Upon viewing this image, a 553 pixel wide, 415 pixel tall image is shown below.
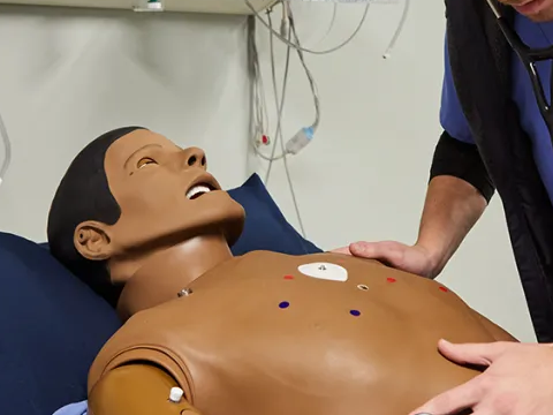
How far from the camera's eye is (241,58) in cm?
220

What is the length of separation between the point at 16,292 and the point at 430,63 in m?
1.43

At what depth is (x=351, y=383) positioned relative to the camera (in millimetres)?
1222

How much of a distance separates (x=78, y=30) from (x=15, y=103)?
19 centimetres

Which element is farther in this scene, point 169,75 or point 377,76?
point 377,76

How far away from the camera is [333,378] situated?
123cm

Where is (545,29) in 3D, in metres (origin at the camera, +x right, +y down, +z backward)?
(0.38, -0.25, -1.44)

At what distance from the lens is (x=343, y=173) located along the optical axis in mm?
2419

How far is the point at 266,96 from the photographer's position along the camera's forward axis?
223 cm

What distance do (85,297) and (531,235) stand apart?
2.21 ft

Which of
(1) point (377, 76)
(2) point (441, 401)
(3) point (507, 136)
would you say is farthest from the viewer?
(1) point (377, 76)

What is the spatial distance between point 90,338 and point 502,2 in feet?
2.47

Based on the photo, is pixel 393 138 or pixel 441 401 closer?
pixel 441 401

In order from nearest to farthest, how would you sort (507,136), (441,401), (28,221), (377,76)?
(441,401) < (507,136) < (28,221) < (377,76)

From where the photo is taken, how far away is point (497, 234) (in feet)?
9.14

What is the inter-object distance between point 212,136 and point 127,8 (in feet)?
1.07

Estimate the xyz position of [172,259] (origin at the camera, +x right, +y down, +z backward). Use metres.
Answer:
(-0.15, 0.08, -1.54)

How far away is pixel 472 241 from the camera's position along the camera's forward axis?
271cm

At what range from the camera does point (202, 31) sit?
213 cm

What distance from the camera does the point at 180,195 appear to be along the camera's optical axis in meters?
1.54

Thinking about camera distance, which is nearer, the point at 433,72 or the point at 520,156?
the point at 520,156

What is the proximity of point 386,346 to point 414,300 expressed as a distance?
0.44 feet

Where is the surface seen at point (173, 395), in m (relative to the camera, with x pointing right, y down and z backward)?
(-0.11, 0.21, -1.19)
